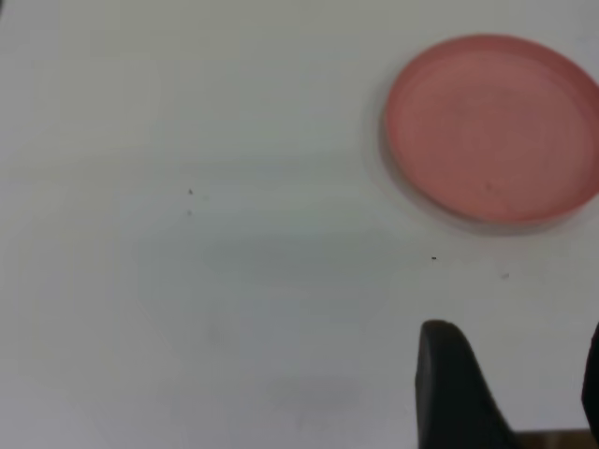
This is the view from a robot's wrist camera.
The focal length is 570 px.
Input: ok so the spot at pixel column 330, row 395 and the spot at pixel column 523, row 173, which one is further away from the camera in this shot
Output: The spot at pixel column 523, row 173.
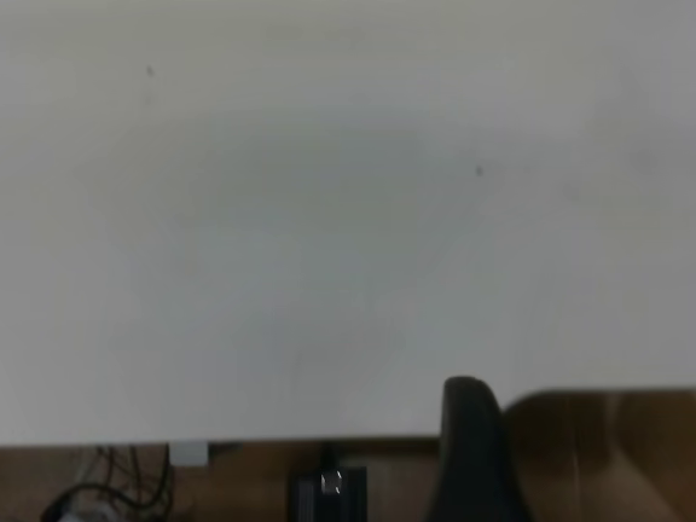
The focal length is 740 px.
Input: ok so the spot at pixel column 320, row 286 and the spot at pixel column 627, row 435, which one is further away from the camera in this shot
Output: The spot at pixel column 627, row 435.
